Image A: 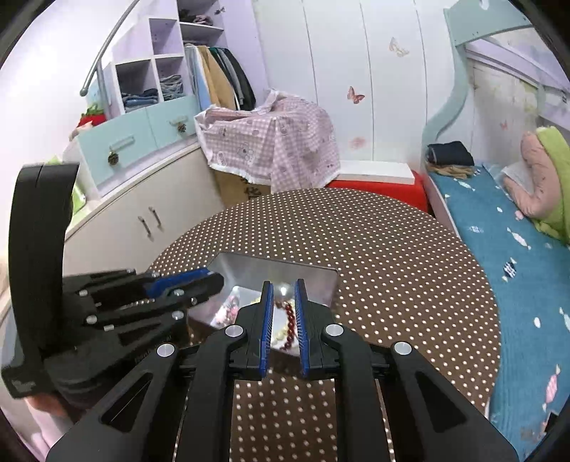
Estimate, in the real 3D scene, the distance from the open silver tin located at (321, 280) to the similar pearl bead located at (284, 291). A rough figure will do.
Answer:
about 55 millimetres
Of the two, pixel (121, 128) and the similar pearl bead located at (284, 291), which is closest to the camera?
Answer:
the similar pearl bead located at (284, 291)
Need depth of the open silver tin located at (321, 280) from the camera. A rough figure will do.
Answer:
about 223 millimetres
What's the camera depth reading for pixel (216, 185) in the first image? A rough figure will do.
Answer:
about 1228 millimetres
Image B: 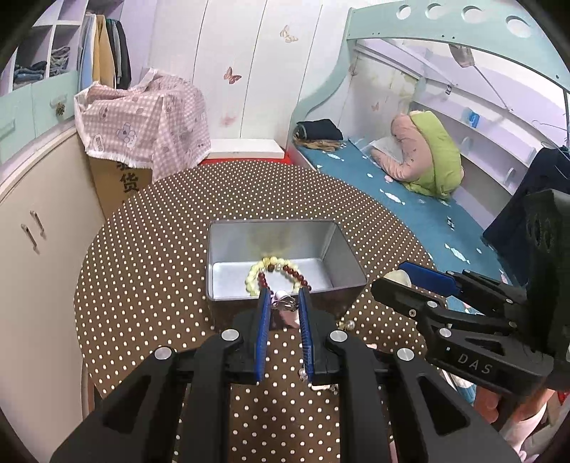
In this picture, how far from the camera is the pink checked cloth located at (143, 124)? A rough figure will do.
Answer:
about 666 millimetres
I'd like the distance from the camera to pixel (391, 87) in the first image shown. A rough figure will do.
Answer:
about 1116 millimetres
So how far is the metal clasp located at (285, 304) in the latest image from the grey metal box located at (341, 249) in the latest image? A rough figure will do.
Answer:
about 134 millimetres
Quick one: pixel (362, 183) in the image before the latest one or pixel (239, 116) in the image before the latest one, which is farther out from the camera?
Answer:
pixel (362, 183) in the image before the latest one
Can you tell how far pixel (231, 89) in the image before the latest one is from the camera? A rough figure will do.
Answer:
about 1173 millimetres
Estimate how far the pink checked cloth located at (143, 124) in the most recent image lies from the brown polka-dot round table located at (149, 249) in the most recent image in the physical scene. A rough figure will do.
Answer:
about 734 millimetres
